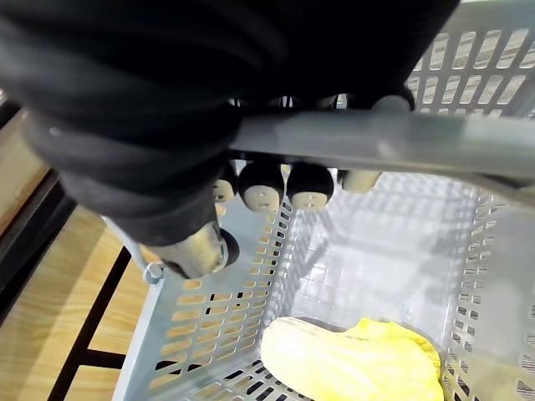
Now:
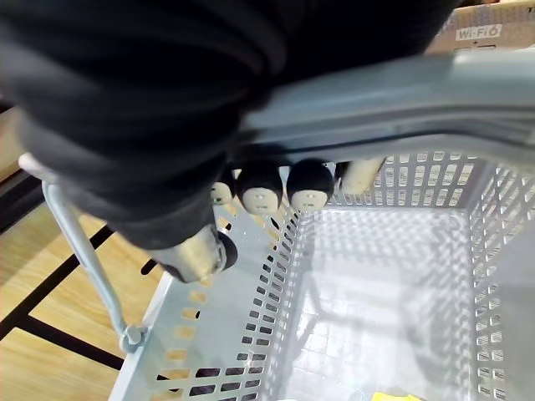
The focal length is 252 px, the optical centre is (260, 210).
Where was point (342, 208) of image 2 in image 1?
hidden
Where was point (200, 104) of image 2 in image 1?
on the gripper
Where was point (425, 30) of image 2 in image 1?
on the gripper
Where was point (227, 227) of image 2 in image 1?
hidden
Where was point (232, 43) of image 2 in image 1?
on the gripper
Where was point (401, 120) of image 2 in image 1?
moved
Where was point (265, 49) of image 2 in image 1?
on the gripper
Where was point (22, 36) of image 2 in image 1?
on the gripper
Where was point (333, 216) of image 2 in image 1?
hidden
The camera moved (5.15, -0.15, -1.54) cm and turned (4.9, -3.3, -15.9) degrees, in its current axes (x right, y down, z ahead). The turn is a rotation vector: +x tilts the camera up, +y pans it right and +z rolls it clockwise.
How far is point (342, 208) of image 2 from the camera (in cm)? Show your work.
Same point in image 1: hidden, so can't triangulate
Depth by eye ≈ 37.4 cm
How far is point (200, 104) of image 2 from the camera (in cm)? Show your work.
Same point in image 1: it moves with the camera, so can't triangulate
Depth by eye ≈ 5.0 cm
